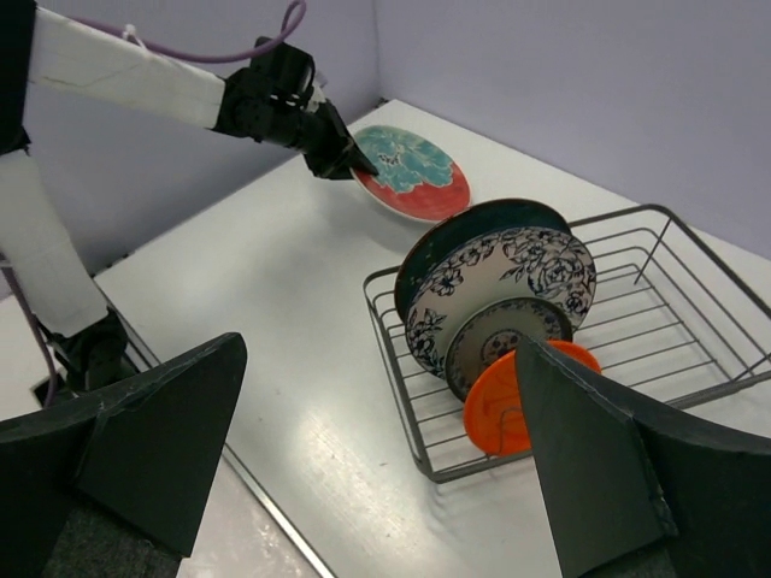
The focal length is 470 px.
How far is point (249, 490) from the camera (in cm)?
51.3
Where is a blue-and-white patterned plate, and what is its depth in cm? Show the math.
Pixel: (525, 261)
Edge pixels: (406, 326), (592, 258)
Size in the image = sqrt((592 - 406)^2 + (326 - 258)^2) = 198 px
Real size ≈ 20.7 cm
Depth = focal length * real size / size in the image = 470 * 20.7 / 198 = 49.1 cm
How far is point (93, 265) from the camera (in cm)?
79.4
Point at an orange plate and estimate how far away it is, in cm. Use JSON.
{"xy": [494, 406], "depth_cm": 46.7}
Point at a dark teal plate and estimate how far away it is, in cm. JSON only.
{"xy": [504, 213], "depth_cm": 46.6}
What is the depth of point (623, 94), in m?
0.69
